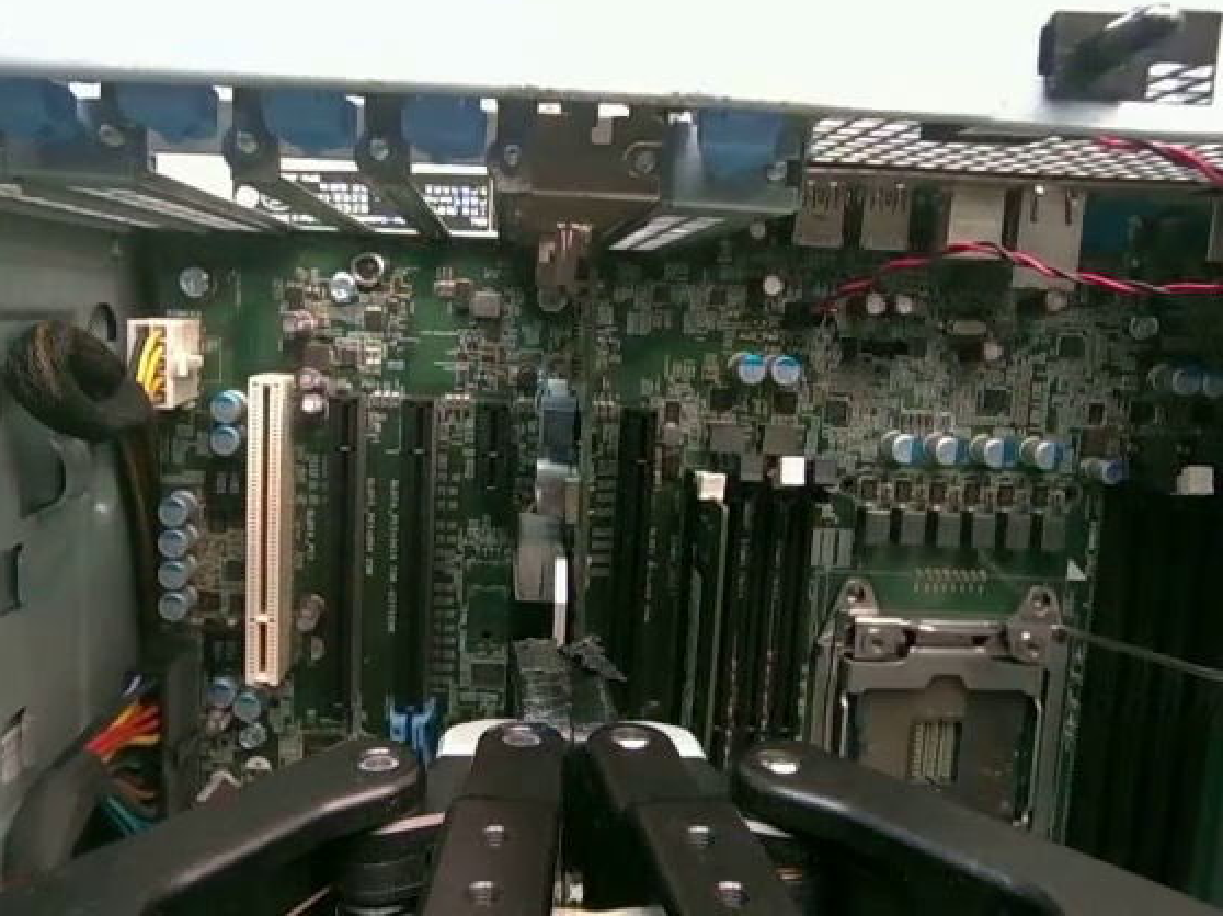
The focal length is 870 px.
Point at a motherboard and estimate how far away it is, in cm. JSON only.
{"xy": [787, 465], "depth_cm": 22.9}
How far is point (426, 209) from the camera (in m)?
0.169
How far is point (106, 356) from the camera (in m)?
0.206
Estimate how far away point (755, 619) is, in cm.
24.9
